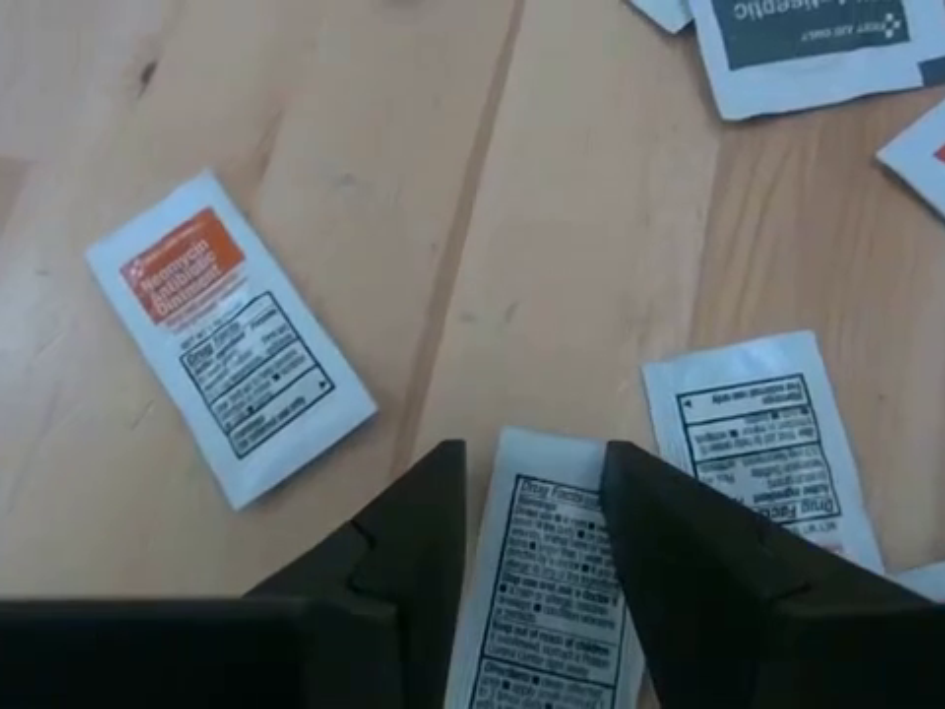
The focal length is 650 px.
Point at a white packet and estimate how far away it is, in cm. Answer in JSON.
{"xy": [260, 381], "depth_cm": 11.8}
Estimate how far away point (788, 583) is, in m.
0.061
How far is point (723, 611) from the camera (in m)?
0.067
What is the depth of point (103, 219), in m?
0.128
